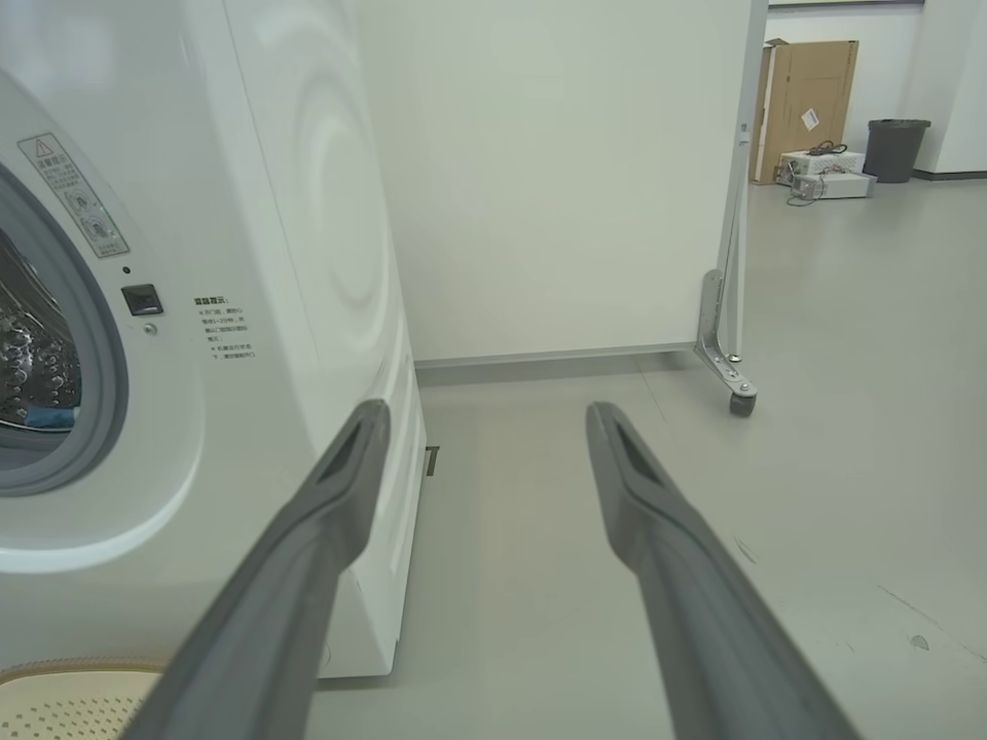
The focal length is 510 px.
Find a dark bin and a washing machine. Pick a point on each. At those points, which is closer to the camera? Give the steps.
Dark bin: at (896, 132), depth ≈ 222.8 cm
Washing machine: at (110, 337), depth ≈ 33.9 cm
Comparison: 33.9 < 222.8
Closer: washing machine
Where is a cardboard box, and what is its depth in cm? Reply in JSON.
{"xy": [804, 88], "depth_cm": 237.4}
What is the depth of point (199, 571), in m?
0.428
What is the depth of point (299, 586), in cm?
6.4
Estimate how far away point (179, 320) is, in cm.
31.6
